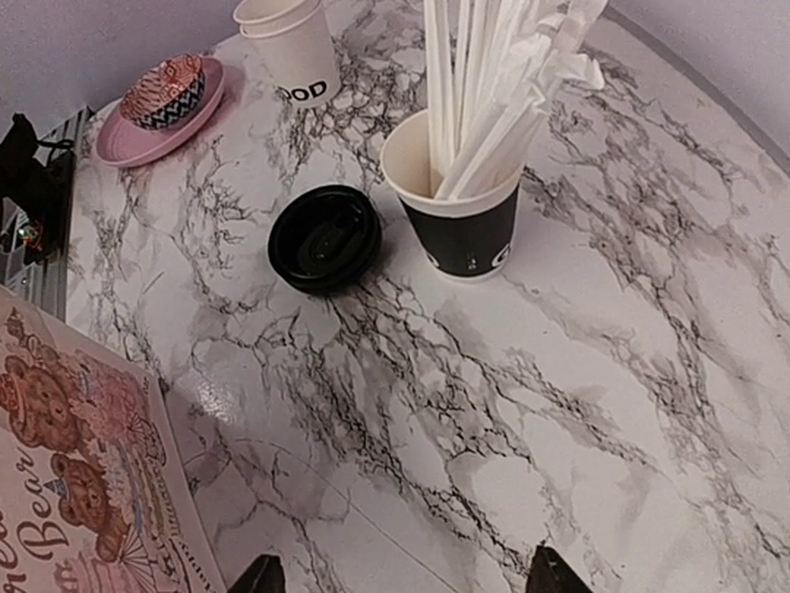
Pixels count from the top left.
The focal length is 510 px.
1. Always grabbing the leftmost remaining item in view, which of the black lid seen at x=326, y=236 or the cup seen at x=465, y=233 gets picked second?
The cup
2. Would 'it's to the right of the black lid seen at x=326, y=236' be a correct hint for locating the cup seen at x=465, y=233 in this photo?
Yes
